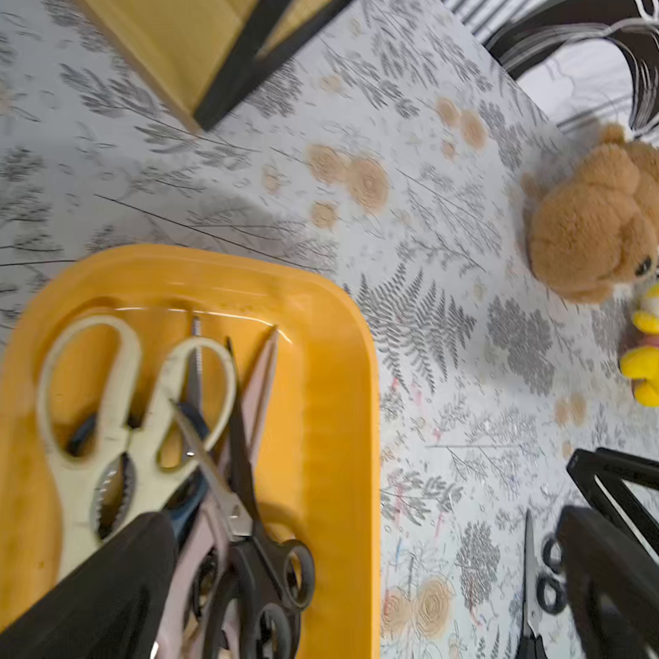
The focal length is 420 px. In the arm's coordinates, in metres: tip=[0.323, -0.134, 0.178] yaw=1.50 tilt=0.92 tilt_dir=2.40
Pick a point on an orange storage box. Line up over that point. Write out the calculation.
Orange storage box: at (159, 284)
Where the gripper would land: (164, 448)
Error right in the picture ≈ -0.014 m
Error up in the picture ≈ 0.076 m
Picture right, in the arm's axes = (cos(yaw), sin(yaw)) = (cos(1.50), sin(1.50)) = (0.071, 0.997)
Picture up, in the arm's axes = (-sin(yaw), cos(yaw)) = (-0.997, 0.071)
Move = error right · picture right + error up · picture up = -0.014 · (0.071, 0.997) + 0.076 · (-0.997, 0.071) = (-0.077, -0.009) m
New position = tip + move = (0.323, -0.134) + (-0.077, -0.009) = (0.246, -0.143) m
Length of the move = √((-0.077)² + (-0.009)²) = 0.078 m
Already lined up (within 0.02 m)? 0.078 ≥ 0.02, so no
